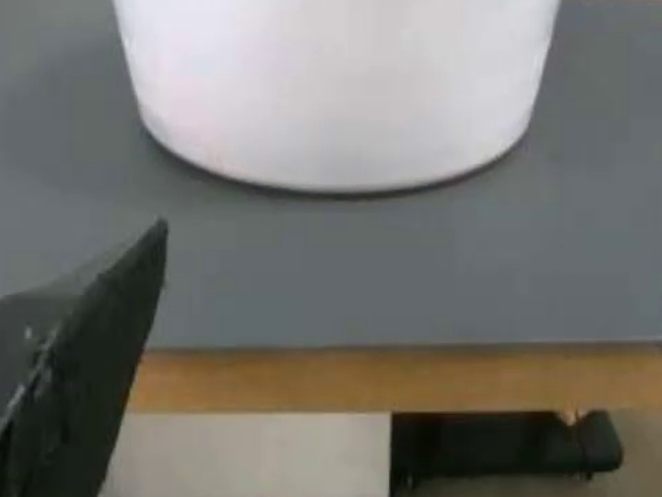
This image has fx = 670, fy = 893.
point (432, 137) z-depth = 26 centimeters.
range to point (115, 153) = 30 centimeters.
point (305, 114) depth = 25 centimeters.
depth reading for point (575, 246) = 23 centimeters.
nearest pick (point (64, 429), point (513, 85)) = Point (64, 429).
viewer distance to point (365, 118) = 25 centimeters.
